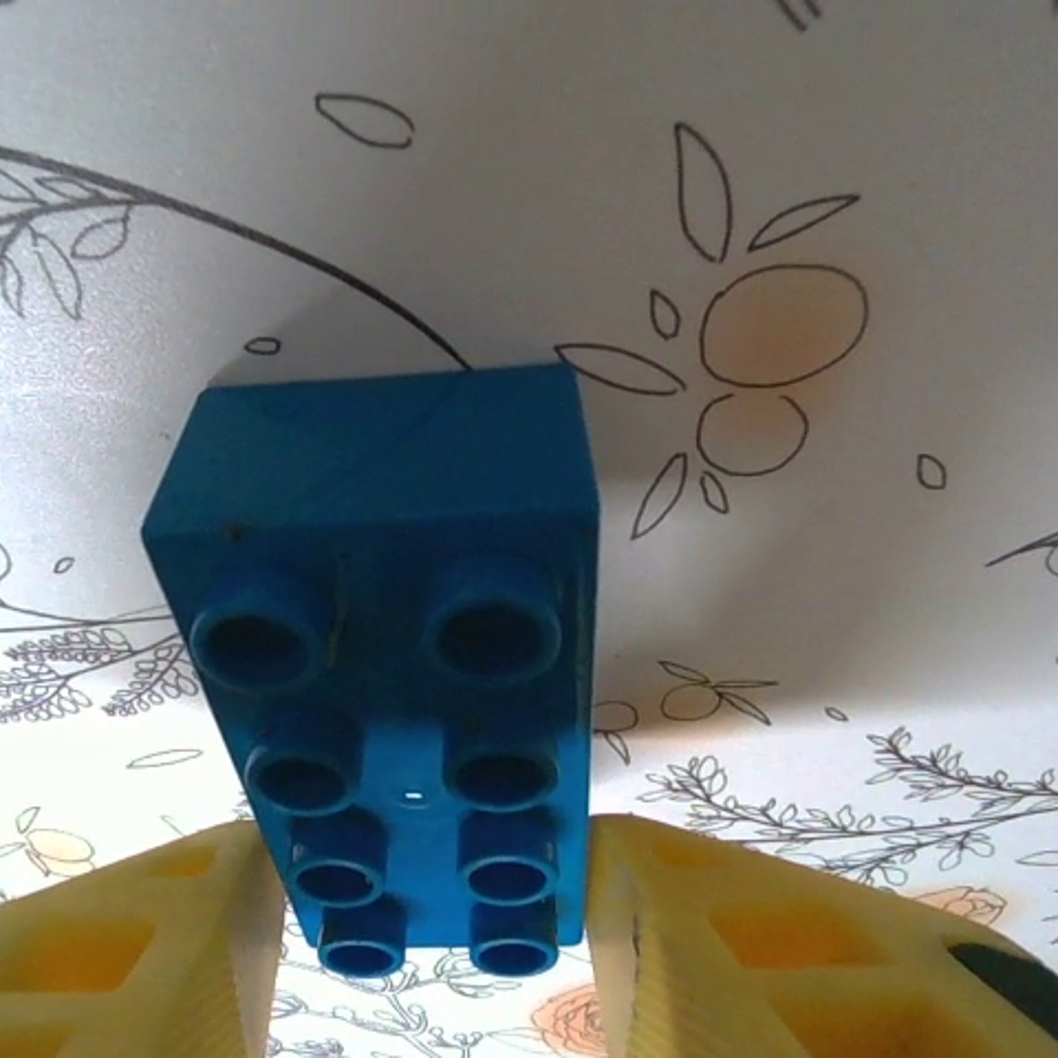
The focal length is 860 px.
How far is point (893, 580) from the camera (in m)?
0.08
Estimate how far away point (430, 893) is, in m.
0.09
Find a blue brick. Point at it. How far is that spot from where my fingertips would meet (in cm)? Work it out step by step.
Where the fingertips would meet: pixel (434, 856), depth ~ 9.3 cm
Blue brick: pixel (375, 545), depth ~ 5.7 cm
Ahead = object depth - fingertip depth = 5.7 - 9.3 = -3.6 cm
Right of the fingertips ~ -0.4 cm
Down from the fingertips ~ -3.4 cm
Distance = sqrt(ahead**2 + right**2 + down**2) = sqrt((-3.6)**2 + (-0.4)**2 + (-3.4)**2) = 5.0 cm
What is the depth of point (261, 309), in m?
0.07
